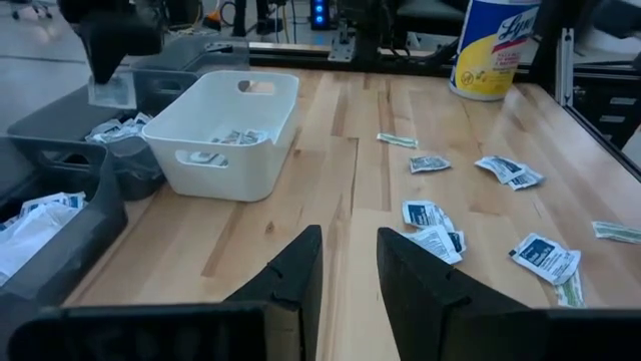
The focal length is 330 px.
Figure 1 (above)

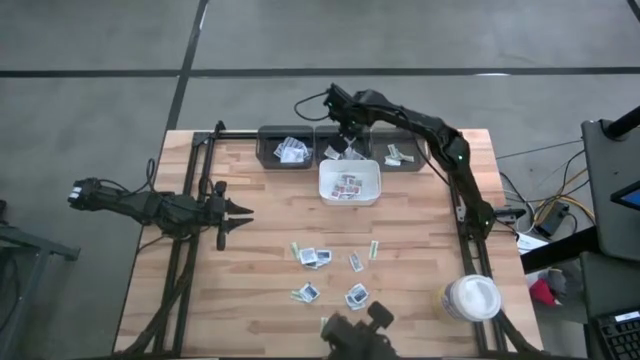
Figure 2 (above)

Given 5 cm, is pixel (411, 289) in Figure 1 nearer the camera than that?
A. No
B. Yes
A
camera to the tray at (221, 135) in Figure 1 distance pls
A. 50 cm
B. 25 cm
A
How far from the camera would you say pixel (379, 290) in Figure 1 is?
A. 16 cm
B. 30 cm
B
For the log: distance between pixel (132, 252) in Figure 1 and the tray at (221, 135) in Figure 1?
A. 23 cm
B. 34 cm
A
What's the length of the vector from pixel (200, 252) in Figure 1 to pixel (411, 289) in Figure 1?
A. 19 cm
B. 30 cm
B
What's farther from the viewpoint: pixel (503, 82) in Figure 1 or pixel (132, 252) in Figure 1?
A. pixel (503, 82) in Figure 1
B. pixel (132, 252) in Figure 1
A
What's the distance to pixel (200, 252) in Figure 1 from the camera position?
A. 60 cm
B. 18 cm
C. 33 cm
C
